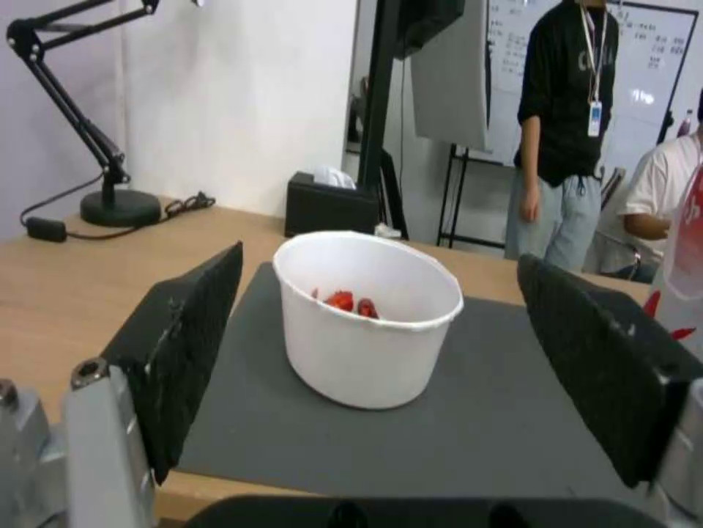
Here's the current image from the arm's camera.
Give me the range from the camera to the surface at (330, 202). Estimated at 2.6 feet.
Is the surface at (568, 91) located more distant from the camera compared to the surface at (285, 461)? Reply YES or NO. YES
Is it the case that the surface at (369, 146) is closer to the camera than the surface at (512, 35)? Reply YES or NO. YES
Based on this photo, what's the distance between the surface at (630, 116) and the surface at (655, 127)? roughly 0.7 feet
